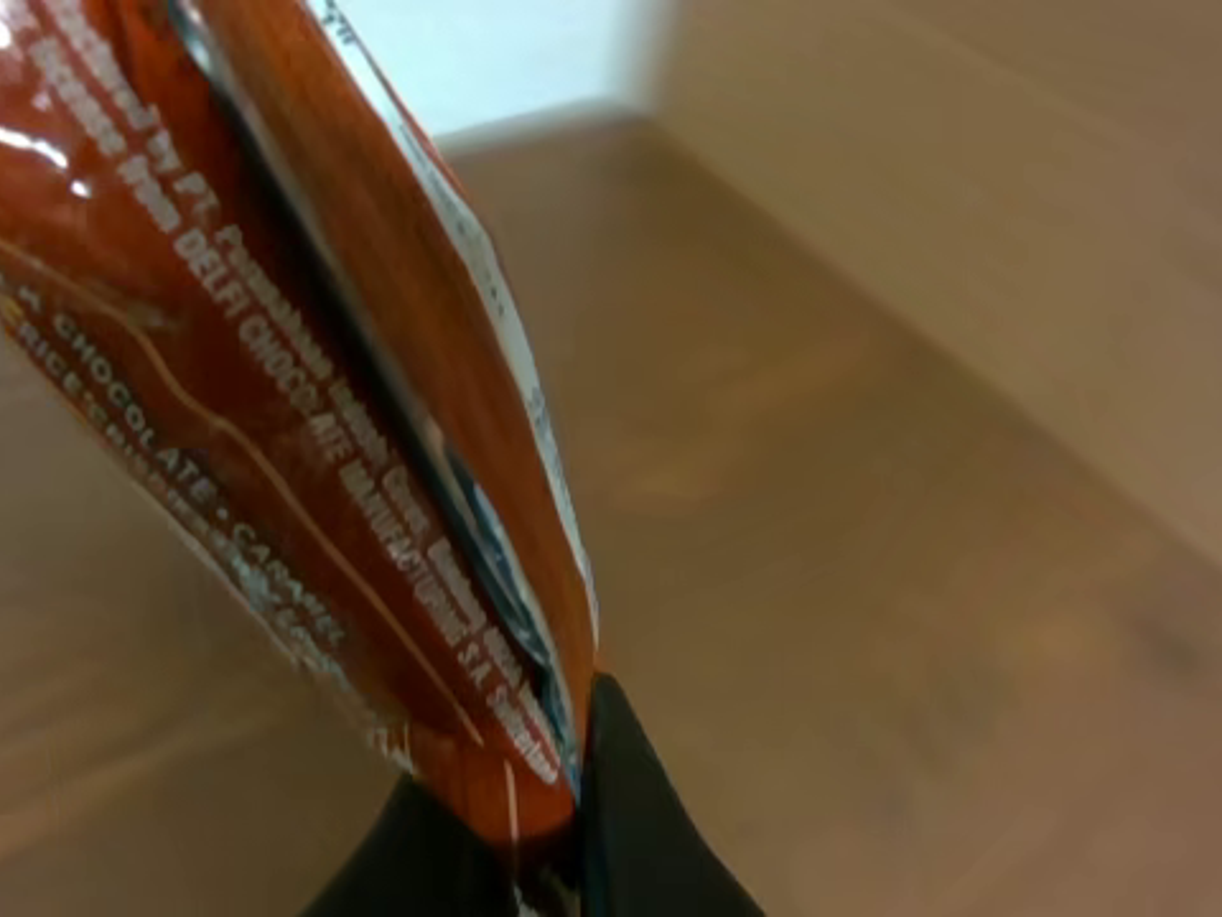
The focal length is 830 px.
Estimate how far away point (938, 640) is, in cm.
40.9
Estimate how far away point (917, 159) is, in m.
0.53
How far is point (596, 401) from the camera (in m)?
0.49
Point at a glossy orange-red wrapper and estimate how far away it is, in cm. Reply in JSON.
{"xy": [174, 177], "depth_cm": 5.5}
